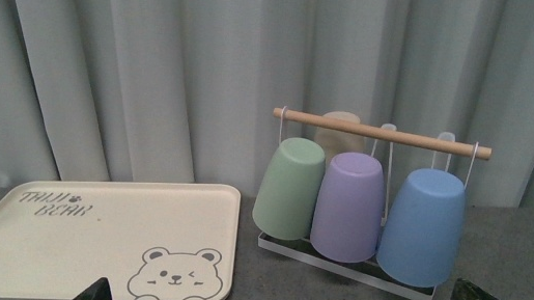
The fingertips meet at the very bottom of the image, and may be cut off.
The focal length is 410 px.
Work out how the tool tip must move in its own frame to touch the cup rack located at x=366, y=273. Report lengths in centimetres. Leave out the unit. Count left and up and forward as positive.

[-14.5, -26.2, 31.0]

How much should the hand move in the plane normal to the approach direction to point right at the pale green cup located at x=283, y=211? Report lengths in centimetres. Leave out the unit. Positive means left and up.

[-4.3, -18.9]

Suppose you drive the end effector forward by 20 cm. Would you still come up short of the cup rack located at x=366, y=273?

Yes

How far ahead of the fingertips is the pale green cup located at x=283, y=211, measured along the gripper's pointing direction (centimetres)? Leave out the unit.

33.6

